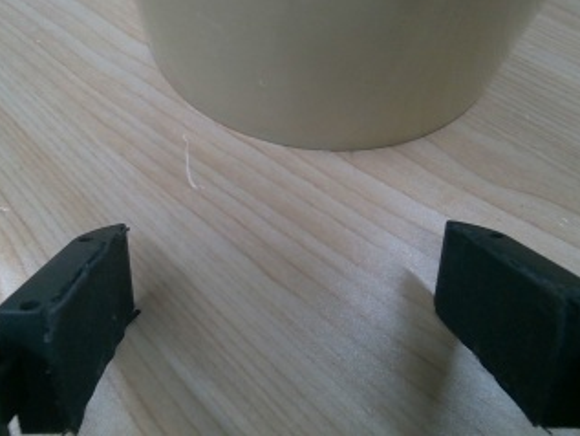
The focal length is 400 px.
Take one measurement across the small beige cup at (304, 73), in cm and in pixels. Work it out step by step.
Real span ≈ 10.3 cm
Edge pixels: (165, 73), (493, 73)
Span in the image = 493 - 165 = 328 px
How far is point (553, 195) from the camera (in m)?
0.12
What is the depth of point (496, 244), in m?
0.07
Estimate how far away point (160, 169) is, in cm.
12.3
